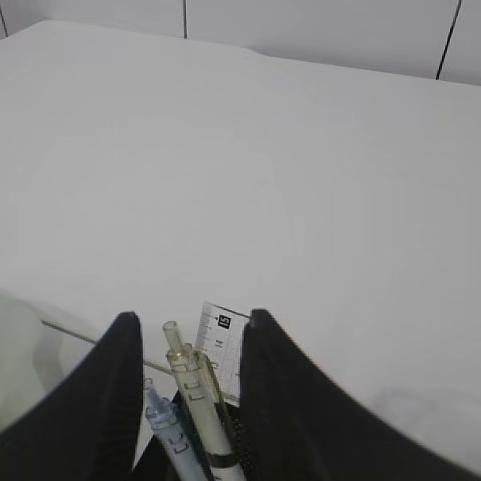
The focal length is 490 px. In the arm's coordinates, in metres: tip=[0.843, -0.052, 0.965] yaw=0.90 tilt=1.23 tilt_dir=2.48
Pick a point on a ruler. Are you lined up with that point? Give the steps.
Ruler: pixel (219, 333)
Where the gripper would land if lowered straight down: (195, 472)
Offset right in the picture ~ 0.011 m
Offset up in the picture ~ 0.042 m
Picture right, in the arm's axes = (cos(yaw), sin(yaw)) = (cos(0.90), sin(0.90)) = (0.622, 0.783)
Picture up, in the arm's axes = (-sin(yaw), cos(yaw)) = (-0.783, 0.622)
Move = offset right * picture right + offset up * picture up = 0.011 * (0.622, 0.783) + 0.042 * (-0.783, 0.622) = (-0.026, 0.035) m
New position = tip + move = (0.843, -0.052) + (-0.026, 0.035) = (0.817, -0.017) m
Distance to move = sqrt((-0.026)**2 + 0.035**2) = 0.044 m
Lined up (within 0.02 m)? 0.044 >= 0.02, so no
